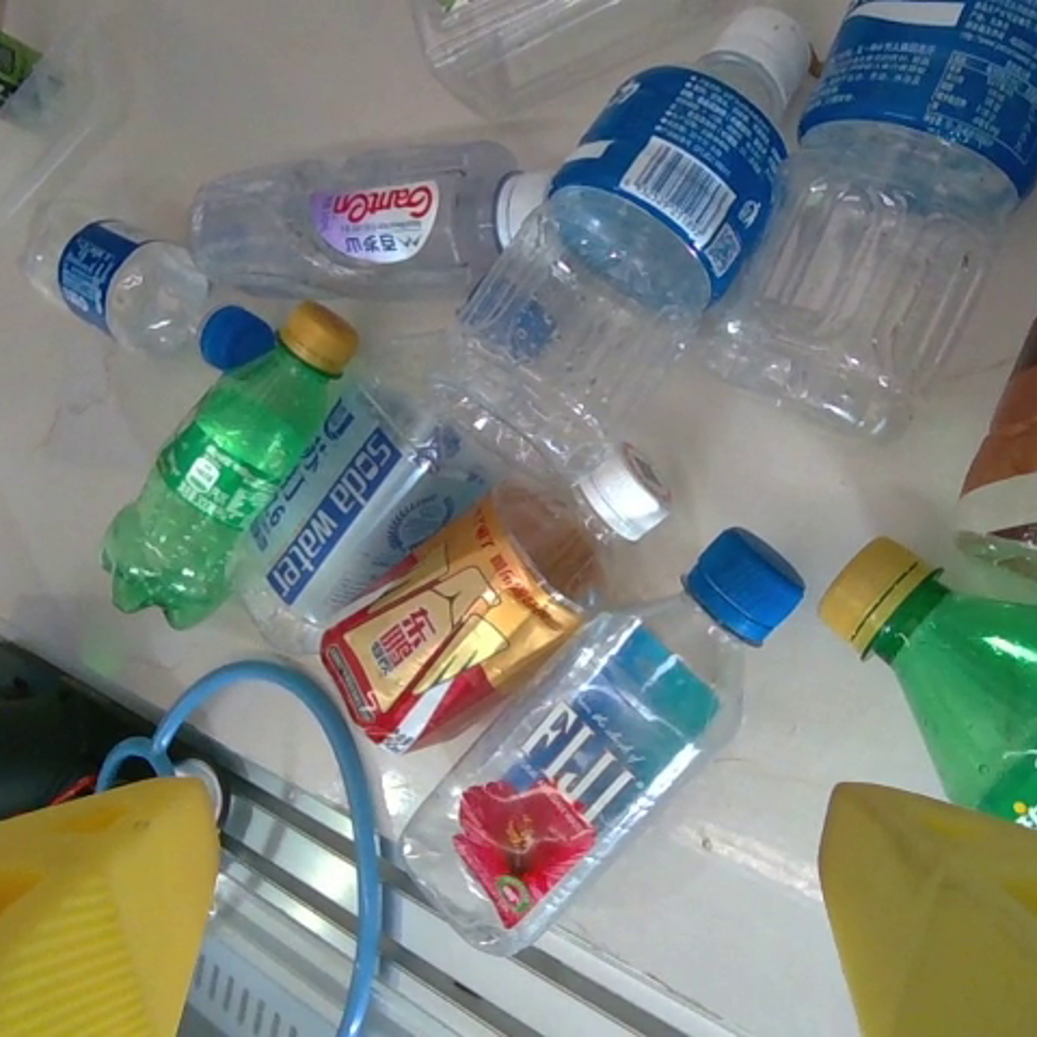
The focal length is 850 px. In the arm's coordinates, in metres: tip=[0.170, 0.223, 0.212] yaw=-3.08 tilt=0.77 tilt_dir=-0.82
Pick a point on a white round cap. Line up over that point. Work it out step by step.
White round cap: pixel (625, 491)
Spot straight below the gripper: (853, 682)
Offset right in the picture ~ -0.059 m
Offset up in the picture ~ 0.060 m
Picture right, in the arm's axes = (cos(yaw), sin(yaw)) = (cos(-3.08), sin(-3.08)) = (-0.998, -0.062)
Picture up, in the arm's axes = (-sin(yaw), cos(yaw)) = (0.062, -0.998)
Move = offset right * picture right + offset up * picture up = -0.059 * (-0.998, -0.062) + 0.060 * (0.062, -0.998) = (0.063, -0.056) m
New position = tip + move = (0.170, 0.223) + (0.063, -0.056) = (0.233, 0.167) m
Distance to move = sqrt(0.063**2 + (-0.056)**2) = 0.084 m
Lined up before moving (within 0.02 m)? 0.084 >= 0.02, so no
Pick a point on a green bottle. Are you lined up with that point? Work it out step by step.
Green bottle: pixel (221, 469)
Spot straight below the gripper: (853, 682)
Offset right in the picture ~ -0.232 m
Offset up in the picture ~ 0.078 m
Picture right, in the arm's axes = (cos(yaw), sin(yaw)) = (cos(-3.08), sin(-3.08)) = (-0.998, -0.062)
Picture up, in the arm's axes = (-sin(yaw), cos(yaw)) = (0.062, -0.998)
Move = offset right * picture right + offset up * picture up = -0.232 * (-0.998, -0.062) + 0.078 * (0.062, -0.998) = (0.236, -0.063) m
New position = tip + move = (0.170, 0.223) + (0.236, -0.063) = (0.406, 0.160) m
Distance to move = sqrt(0.236**2 + (-0.063)**2) = 0.244 m
Lined up (within 0.02 m)? 0.244 >= 0.02, so no
